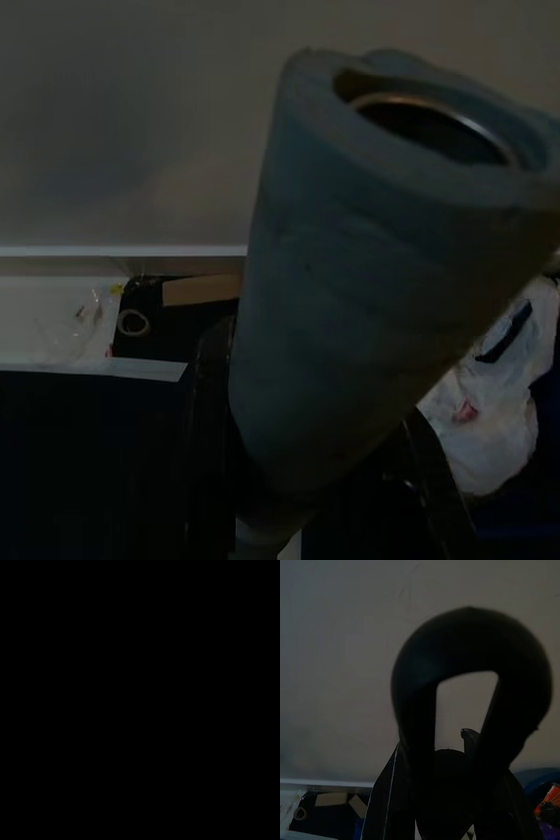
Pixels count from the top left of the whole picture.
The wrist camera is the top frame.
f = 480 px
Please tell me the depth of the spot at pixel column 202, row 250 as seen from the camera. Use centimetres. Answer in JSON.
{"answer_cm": 62}
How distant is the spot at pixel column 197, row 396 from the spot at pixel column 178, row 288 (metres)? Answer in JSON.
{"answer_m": 0.61}
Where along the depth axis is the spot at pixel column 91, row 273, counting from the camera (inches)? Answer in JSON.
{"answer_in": 27}
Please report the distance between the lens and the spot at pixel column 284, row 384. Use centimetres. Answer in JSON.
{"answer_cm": 6}
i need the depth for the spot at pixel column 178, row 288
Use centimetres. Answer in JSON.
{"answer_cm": 66}
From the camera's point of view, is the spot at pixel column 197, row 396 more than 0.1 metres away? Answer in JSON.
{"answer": false}
